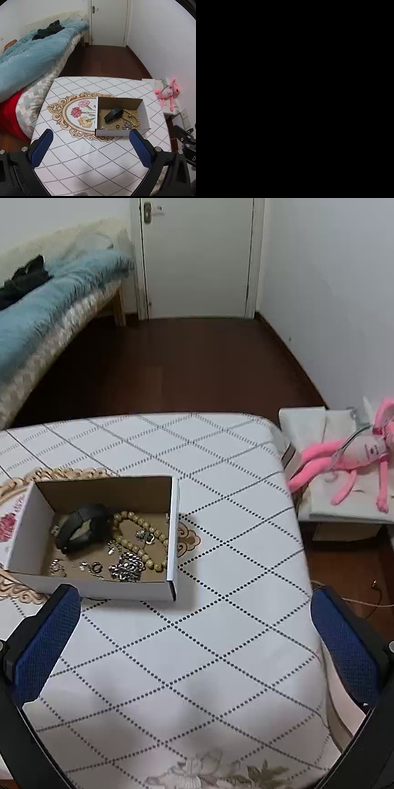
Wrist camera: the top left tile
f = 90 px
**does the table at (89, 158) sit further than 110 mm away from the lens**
Yes.

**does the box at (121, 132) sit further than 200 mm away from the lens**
Yes.

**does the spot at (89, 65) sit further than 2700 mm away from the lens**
No.

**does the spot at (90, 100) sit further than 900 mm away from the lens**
No.

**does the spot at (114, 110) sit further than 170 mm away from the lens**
Yes.

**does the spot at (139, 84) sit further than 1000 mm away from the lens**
No.

